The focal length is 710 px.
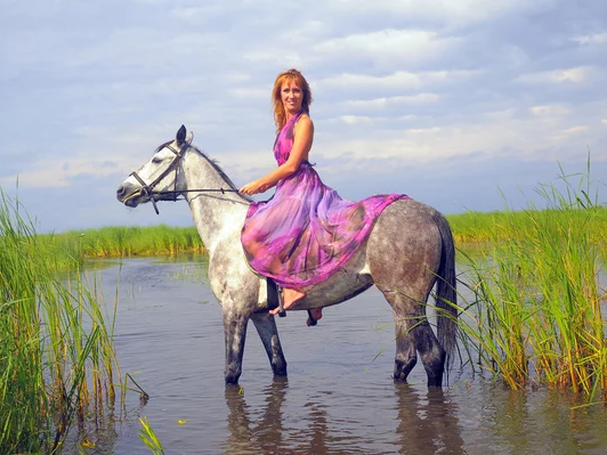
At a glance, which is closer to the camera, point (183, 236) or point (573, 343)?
point (573, 343)

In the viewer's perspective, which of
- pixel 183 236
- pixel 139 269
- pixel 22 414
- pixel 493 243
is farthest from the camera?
pixel 183 236

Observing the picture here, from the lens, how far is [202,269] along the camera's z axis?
59.0ft

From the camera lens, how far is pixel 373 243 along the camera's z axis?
572cm

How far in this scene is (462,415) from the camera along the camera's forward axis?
17.5 ft

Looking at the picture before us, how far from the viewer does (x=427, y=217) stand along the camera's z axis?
576 centimetres

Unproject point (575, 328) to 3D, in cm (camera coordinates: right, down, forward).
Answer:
(211, 79, 551)

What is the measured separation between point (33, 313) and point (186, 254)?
19634 mm

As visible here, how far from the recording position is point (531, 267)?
5.89 m

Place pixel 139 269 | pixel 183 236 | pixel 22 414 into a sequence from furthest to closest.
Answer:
pixel 183 236
pixel 139 269
pixel 22 414

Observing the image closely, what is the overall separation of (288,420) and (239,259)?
59.3 inches

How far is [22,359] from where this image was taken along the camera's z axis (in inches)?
173

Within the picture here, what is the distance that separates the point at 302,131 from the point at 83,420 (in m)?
2.97

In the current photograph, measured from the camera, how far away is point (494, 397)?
578 centimetres

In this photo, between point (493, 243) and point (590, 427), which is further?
point (493, 243)

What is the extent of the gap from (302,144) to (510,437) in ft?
9.45

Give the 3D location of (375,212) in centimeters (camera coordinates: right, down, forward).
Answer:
(59, -12, 577)

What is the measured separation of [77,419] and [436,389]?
2943mm

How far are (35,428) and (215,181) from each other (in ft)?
9.30

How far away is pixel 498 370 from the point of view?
6.48 metres

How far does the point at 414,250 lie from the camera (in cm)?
565

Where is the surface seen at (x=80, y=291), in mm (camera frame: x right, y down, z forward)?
(-1711, 490, 5388)

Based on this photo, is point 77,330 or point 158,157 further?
point 158,157
